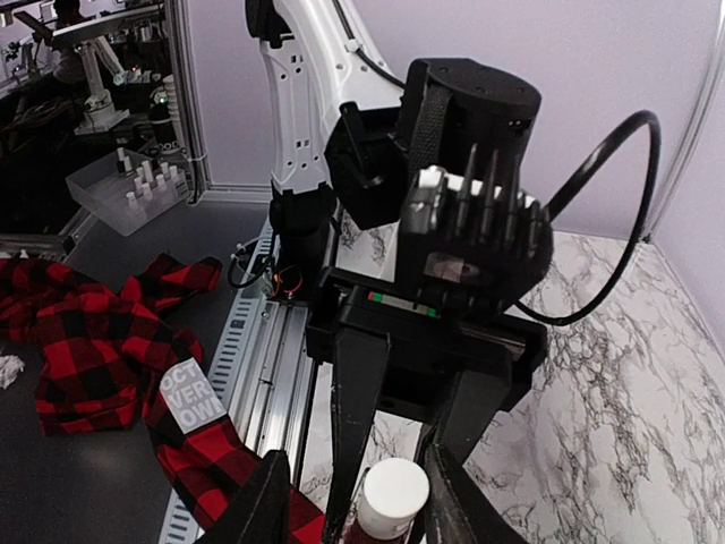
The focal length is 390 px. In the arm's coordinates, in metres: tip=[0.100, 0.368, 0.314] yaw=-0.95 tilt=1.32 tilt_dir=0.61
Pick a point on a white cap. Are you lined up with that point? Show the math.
White cap: pixel (397, 487)
Where the gripper would land if lowered vertically: (351, 496)
Offset right in the picture ≈ 0.009 m
Offset up in the picture ≈ -0.009 m, after correcting for the viewing angle (in raw pixels, the point is above the landing spot)
Picture right, in the arm's axes = (cos(yaw), sin(yaw)) = (cos(-0.95), sin(-0.95)) = (0.582, -0.813)
Picture up, in the arm's axes = (-sin(yaw), cos(yaw)) = (0.813, 0.582)
Move = offset right * picture right + offset up * picture up = 0.009 * (0.582, -0.813) + (-0.009) * (0.813, 0.582) = (-0.002, -0.013) m
Goal = tip + move = (0.100, 0.368) + (-0.002, -0.013) = (0.098, 0.355) m
Distance to move = sqrt((-0.002)^2 + (-0.013)^2) = 0.013 m
Lined up (within 0.02 m)? 0.013 < 0.02, so yes
